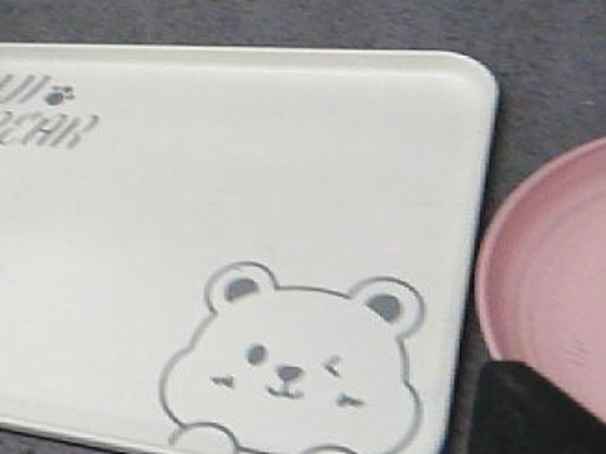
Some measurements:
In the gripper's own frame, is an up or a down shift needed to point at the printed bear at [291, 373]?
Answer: Down.
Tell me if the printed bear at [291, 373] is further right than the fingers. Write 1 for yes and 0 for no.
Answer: 1
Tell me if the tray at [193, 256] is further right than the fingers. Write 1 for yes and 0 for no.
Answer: 0
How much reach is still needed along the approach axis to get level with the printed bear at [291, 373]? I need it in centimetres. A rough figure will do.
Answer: Approx. 24 centimetres.
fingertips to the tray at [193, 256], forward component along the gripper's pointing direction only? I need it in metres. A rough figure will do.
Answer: Approx. 0.31 metres.
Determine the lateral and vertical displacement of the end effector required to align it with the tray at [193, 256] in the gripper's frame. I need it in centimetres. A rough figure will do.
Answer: 1 centimetre left, 12 centimetres down.
